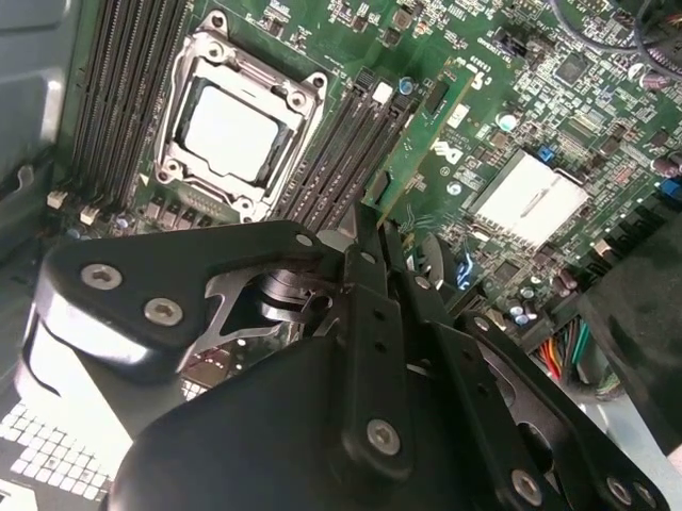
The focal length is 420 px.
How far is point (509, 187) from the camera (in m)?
0.22
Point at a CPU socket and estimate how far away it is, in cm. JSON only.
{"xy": [240, 125], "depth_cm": 22.3}
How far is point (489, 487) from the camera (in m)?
0.07
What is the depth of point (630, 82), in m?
0.20
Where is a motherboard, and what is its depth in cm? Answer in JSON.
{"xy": [515, 144], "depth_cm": 22.2}
